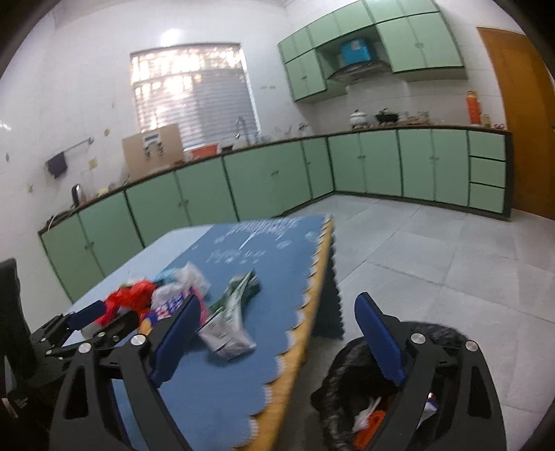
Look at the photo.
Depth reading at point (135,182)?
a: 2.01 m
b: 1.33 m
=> b
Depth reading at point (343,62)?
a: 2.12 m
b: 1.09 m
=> a
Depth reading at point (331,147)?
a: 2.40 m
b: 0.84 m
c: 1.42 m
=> a
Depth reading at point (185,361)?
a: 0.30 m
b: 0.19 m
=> b
